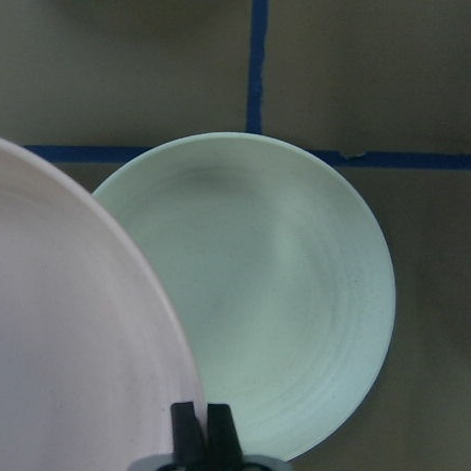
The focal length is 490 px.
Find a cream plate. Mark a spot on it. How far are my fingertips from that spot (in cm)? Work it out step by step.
Where the fingertips would meet: at (199, 434), depth ≈ 16.0 cm
Cream plate: at (266, 250), depth ≈ 30.0 cm
Ahead = object depth - fingertip depth = 30.0 - 16.0 = 14.0 cm
Right of the fingertips ≈ 5.1 cm
Down from the fingertips ≈ -6.1 cm
Total distance = √(ahead² + right² + down²) = √(14.0² + 5.1² + (-6.1)²) = 16.1 cm
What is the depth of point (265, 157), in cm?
27.7
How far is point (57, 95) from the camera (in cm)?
29.6
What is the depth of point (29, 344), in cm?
18.6
